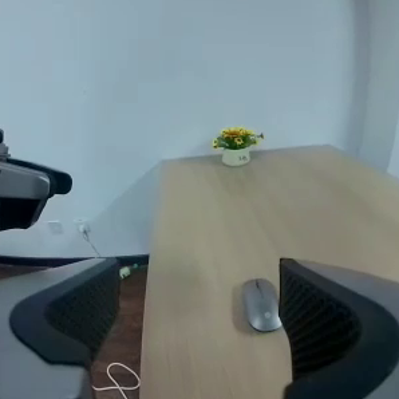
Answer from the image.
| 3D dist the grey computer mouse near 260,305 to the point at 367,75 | 1.40m |
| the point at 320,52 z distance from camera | 0.79m |
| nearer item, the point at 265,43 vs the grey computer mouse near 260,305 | the grey computer mouse near 260,305 |
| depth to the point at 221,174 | 0.84m |
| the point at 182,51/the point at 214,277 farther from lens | the point at 182,51 |
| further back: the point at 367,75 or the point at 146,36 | the point at 367,75 |
